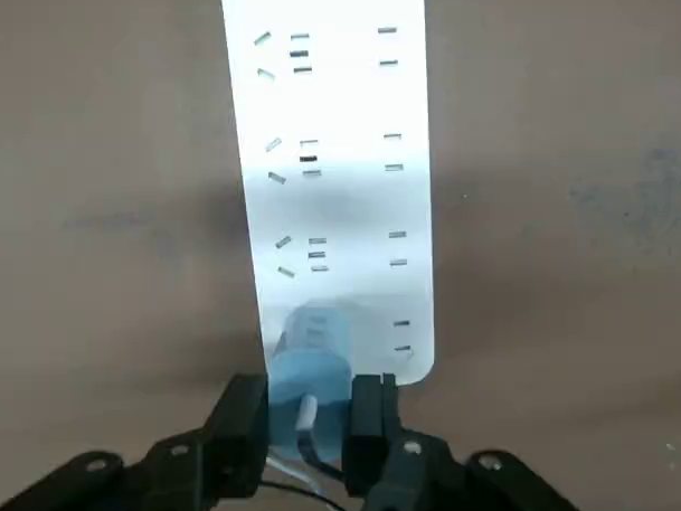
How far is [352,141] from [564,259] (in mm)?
126

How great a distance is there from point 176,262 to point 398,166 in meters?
0.117

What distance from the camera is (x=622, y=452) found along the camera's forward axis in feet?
0.808

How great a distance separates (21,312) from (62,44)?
130mm

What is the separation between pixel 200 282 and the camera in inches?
8.47

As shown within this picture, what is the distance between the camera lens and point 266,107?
0.178 meters

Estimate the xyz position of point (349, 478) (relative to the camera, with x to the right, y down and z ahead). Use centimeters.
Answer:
(0.2, 5.8, 11.1)

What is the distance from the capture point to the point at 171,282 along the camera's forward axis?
21.4 cm

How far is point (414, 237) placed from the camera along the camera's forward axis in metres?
0.190

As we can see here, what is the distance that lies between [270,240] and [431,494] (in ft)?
0.409

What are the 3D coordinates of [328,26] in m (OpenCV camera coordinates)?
(-0.005, -0.091, 0.173)

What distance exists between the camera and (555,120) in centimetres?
20.4

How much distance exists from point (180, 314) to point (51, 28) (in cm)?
14.0

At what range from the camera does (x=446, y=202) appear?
211mm

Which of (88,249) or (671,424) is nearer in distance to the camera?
(88,249)

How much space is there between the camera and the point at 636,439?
24.5cm

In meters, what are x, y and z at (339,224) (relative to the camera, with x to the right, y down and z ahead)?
(-0.001, -0.014, 0.188)

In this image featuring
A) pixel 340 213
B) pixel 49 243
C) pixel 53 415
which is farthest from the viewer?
pixel 53 415

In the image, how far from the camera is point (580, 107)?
0.204 metres

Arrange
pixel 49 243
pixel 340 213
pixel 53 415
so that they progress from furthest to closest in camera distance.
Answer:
1. pixel 53 415
2. pixel 49 243
3. pixel 340 213

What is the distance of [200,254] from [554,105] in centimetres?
18.3

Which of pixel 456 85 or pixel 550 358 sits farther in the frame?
pixel 550 358

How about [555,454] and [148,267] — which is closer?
[148,267]
